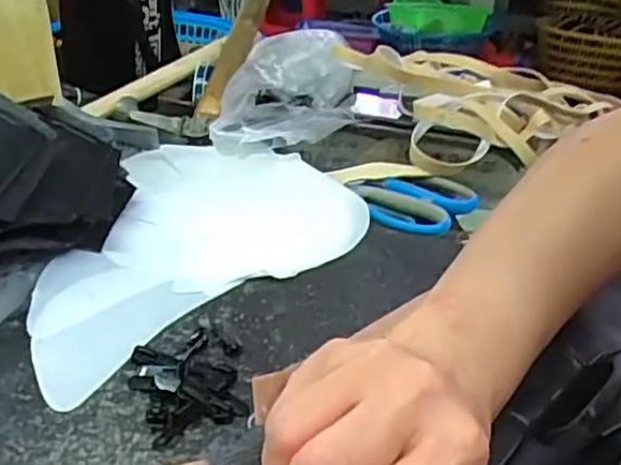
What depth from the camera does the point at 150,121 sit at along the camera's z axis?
0.58 m

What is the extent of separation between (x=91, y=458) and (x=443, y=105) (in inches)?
16.36

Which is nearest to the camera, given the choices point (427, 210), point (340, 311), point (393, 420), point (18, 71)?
point (393, 420)

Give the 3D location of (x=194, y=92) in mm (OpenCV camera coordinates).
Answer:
(-112, -135, 638)

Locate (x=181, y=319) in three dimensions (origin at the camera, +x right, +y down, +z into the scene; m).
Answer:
(-0.073, 0.050, 0.378)

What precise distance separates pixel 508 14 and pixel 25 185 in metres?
2.49

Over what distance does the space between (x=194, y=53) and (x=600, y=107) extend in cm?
38.7

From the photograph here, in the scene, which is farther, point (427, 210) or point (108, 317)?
point (427, 210)

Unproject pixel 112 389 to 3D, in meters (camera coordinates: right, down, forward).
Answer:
(-0.099, 0.078, 0.329)

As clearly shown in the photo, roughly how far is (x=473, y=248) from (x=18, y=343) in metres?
0.25

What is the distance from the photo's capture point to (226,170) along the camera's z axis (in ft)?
1.72

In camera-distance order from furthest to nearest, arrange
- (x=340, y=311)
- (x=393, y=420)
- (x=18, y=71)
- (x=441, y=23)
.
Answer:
(x=441, y=23) > (x=18, y=71) > (x=340, y=311) > (x=393, y=420)

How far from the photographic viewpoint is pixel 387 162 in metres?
0.59

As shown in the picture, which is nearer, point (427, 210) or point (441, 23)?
point (427, 210)

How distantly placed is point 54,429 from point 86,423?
0.01 m

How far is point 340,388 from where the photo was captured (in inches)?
8.15

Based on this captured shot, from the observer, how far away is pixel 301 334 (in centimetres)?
37.6

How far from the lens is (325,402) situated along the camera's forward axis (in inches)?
8.05

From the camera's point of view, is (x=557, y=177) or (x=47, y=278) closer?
(x=557, y=177)

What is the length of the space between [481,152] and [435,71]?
13.6cm

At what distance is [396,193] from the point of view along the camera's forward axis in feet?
1.80

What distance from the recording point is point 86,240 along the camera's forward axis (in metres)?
0.43

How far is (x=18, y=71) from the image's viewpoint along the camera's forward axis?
462 millimetres
